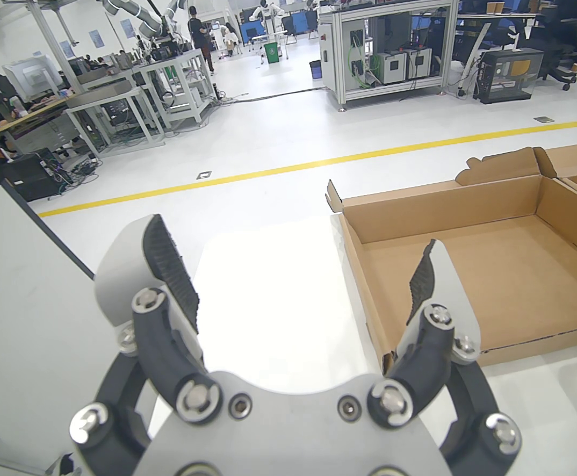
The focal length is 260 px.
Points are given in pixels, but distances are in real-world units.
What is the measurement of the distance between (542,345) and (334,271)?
24.6 cm

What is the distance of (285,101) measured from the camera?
3.456 m

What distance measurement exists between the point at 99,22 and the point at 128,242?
6.311 m

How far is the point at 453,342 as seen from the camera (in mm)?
76

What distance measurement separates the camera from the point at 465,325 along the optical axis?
0.267 feet

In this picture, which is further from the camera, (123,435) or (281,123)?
(281,123)

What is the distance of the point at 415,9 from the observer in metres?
2.261

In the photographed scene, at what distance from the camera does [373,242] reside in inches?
16.03

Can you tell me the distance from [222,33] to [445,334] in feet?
24.020

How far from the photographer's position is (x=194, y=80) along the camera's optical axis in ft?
11.536

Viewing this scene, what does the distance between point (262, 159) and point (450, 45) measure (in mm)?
2307

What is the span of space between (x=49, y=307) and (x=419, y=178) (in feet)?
6.147

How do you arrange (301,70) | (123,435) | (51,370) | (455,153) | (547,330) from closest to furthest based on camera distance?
(123,435) → (547,330) → (51,370) → (455,153) → (301,70)

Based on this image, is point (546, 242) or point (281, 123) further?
point (281, 123)

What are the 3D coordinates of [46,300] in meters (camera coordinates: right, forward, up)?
(-0.428, 0.442, -0.111)

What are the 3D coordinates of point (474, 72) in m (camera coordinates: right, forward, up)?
(1.961, 2.483, 1.744)

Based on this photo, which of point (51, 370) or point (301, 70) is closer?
point (51, 370)

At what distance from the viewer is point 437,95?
2.664 meters

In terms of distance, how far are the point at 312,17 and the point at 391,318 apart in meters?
7.102

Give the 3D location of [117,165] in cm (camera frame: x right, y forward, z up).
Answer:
(-198.3, 292.2, 84.1)

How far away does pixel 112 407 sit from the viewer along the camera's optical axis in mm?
68

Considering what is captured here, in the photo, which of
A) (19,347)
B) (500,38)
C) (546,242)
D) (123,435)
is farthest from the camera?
(500,38)

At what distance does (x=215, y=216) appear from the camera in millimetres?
1798
